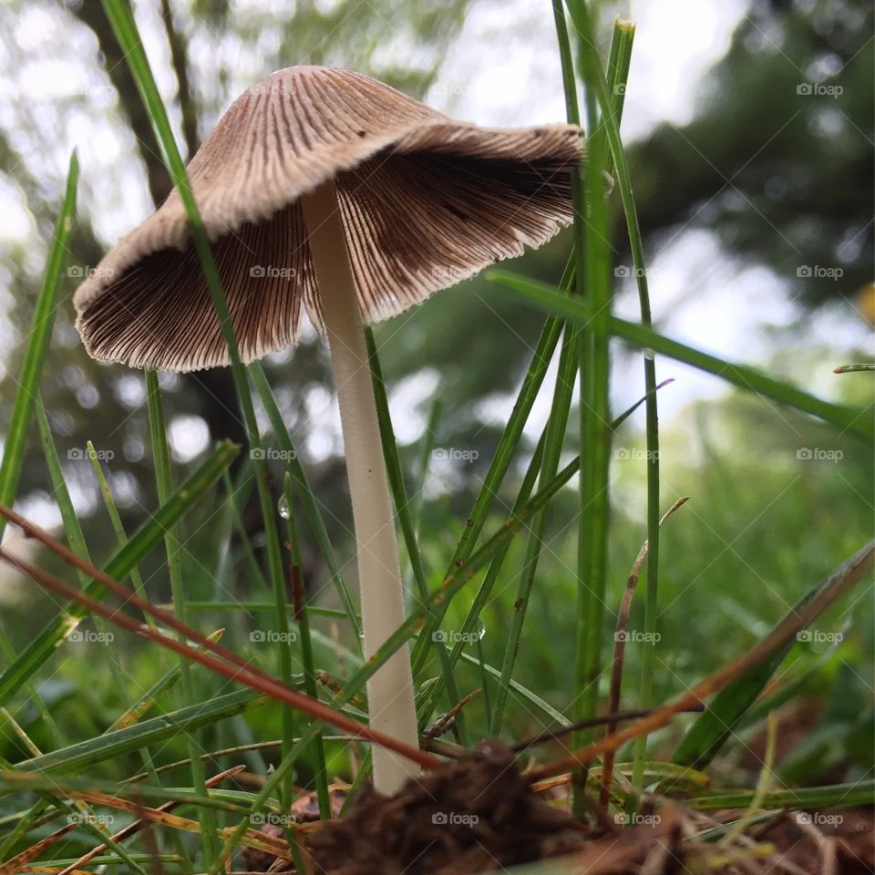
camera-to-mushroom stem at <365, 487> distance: 12.1 centimeters
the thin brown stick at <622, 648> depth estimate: 11.3 centimeters
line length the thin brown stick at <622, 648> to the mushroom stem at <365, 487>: 3.0 centimeters
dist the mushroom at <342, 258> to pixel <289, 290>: 3.8 centimeters
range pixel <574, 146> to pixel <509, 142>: 0.7 centimeters
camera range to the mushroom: 12.7 centimeters
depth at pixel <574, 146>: 11.4 centimeters
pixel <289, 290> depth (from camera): 16.3 centimeters
